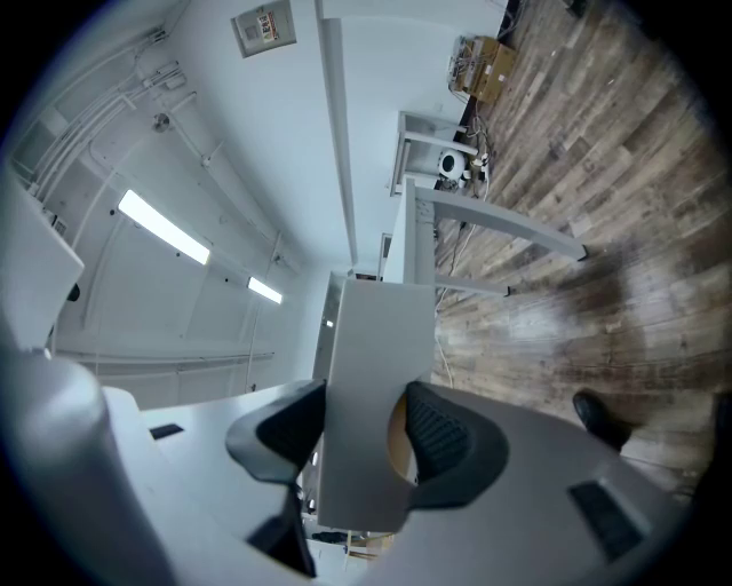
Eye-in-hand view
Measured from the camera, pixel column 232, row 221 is 2.32 meters away.
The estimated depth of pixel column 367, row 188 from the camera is 2.35 meters.
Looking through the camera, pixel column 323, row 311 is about 4.73 meters away.
